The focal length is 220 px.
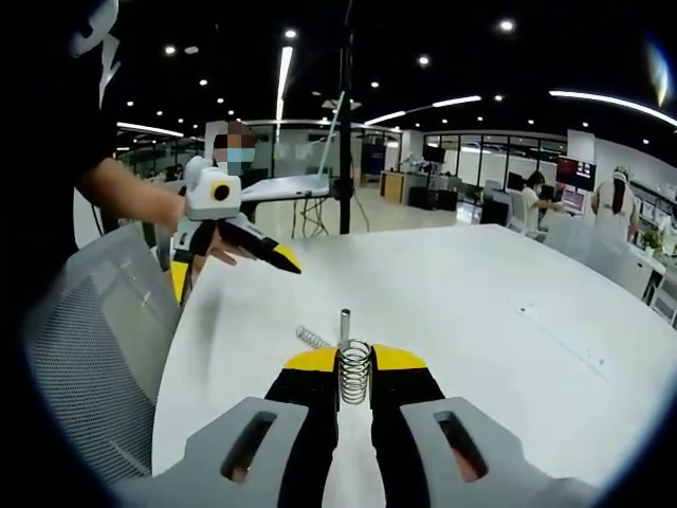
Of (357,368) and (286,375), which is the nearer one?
(286,375)

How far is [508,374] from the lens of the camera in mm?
200

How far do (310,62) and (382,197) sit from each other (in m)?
3.640

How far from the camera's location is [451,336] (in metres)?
0.284

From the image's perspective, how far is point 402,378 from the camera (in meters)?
0.075

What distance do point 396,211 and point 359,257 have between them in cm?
430.6

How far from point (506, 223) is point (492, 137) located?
275.8cm

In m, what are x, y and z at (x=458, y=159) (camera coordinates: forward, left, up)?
(5.333, -3.078, 2.482)

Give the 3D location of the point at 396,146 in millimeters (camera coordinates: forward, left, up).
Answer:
(5428, -1291, 2710)

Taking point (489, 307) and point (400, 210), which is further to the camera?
point (400, 210)

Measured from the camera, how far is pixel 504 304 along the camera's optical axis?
0.346 m

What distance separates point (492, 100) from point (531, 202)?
3.216 metres

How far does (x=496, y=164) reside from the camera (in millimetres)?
4668

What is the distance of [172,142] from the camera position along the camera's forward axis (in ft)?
13.086

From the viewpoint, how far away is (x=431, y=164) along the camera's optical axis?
16.279ft

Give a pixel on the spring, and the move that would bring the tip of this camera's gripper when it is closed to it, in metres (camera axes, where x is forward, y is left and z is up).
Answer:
(354, 373), offset (-0.021, 0.000, -0.003)

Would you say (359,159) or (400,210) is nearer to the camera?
(400,210)

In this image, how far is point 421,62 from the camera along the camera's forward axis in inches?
104.99
